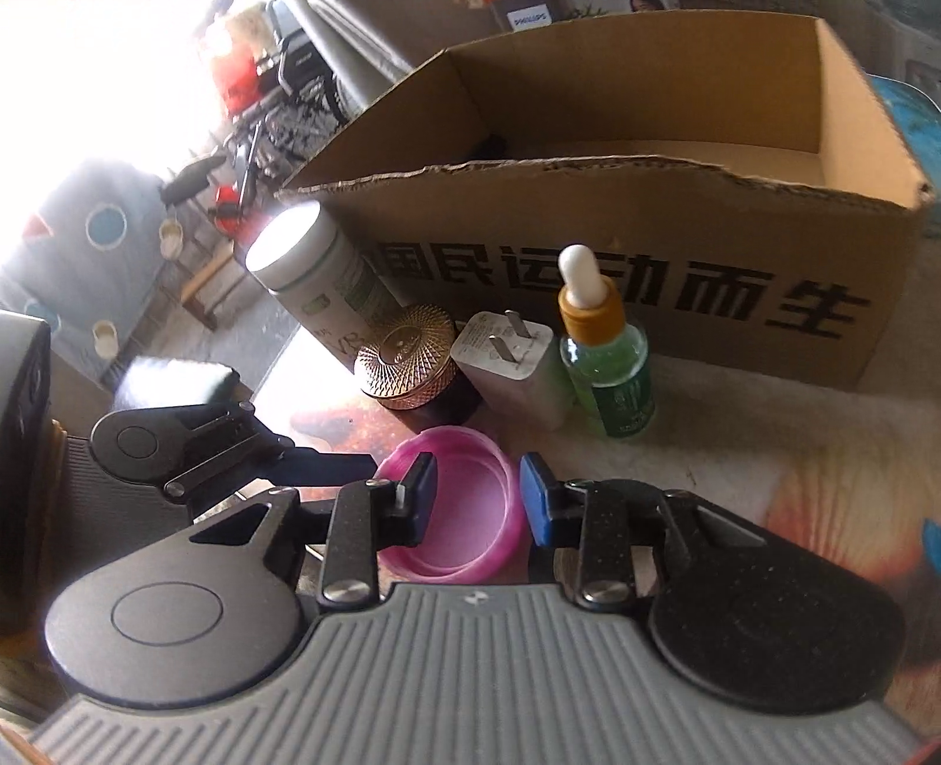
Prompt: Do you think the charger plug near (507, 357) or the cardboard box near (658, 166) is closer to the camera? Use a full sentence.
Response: Of the charger plug near (507, 357) and the cardboard box near (658, 166), nearest the camera position is the cardboard box.

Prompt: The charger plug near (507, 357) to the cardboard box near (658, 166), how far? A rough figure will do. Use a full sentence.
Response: The straight-line distance between the charger plug near (507, 357) and the cardboard box near (658, 166) is 0.10 m.

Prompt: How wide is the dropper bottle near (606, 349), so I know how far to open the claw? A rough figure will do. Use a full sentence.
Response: Width-wise, the dropper bottle near (606, 349) comes in at 0.03 m.

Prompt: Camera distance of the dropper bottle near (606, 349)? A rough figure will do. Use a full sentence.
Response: Seen from the camera, the dropper bottle near (606, 349) lies at a depth of 0.15 m.

